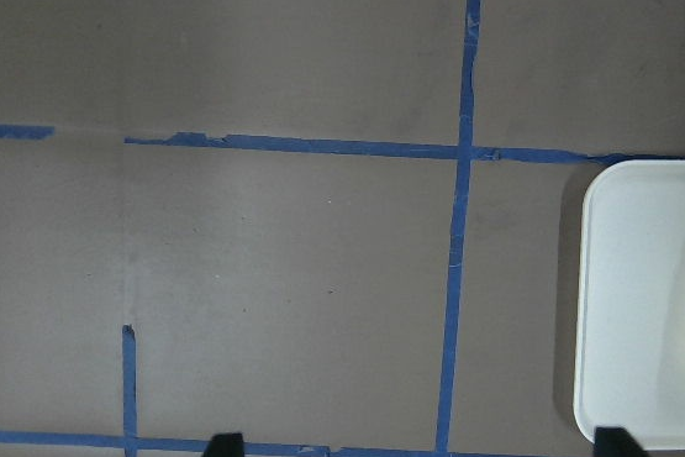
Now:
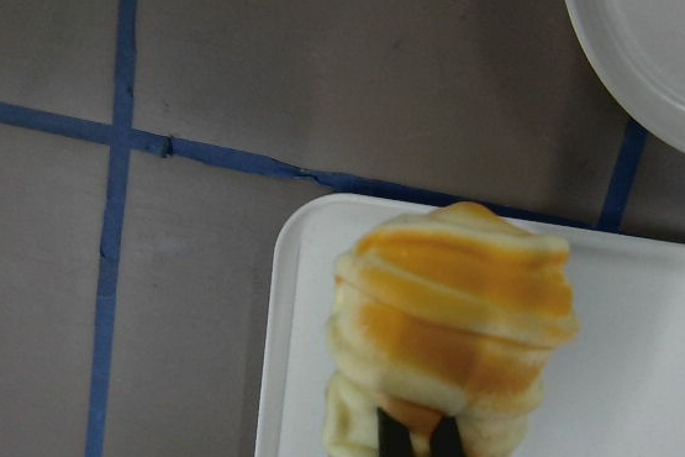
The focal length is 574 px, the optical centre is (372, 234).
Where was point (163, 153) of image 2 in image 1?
[494, 159]
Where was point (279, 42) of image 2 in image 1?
[568, 76]
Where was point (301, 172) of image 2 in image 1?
[588, 157]
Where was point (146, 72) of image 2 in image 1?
[481, 107]
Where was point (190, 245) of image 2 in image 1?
[515, 219]
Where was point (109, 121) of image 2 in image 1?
[456, 143]
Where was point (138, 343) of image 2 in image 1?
[480, 296]
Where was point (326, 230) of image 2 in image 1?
[610, 192]
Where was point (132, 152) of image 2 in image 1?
[472, 162]
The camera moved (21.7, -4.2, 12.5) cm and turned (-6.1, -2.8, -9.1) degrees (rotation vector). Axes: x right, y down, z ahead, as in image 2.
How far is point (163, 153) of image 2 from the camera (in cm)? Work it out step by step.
In image 1: (494, 159)
Lens distortion: small
Corrected for the turn = (494, 159) rotated by (6.1, 2.8, 9.1) degrees = (542, 118)
Parallax in x = 542 - 163 = 379 px
Pixels from centre = 542 - 372 = 170 px
Depth = (focal length · move right - pixels from centre · move ahead) / parallax = (574 · 21.7 - 170 · 12.5) / 379 = (12455.8 - 2125) / 379 = 10330.8 / 379 = 27.3 cm
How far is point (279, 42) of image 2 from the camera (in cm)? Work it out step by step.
In image 1: (568, 76)
Lens distortion: small
Corrected for the turn = (568, 76) rotated by (6.1, 2.8, 9.1) degrees = (636, 42)
Parallax in x = 636 - 279 = 357 px
Pixels from centre = 636 - 372 = 264 px
Depth = (focal length · move right - pixels from centre · move ahead) / parallax = (574 · 21.7 - 264 · 12.5) / 357 = (12455.8 - 3300) / 357 = 9155.8 / 357 = 25.6 cm
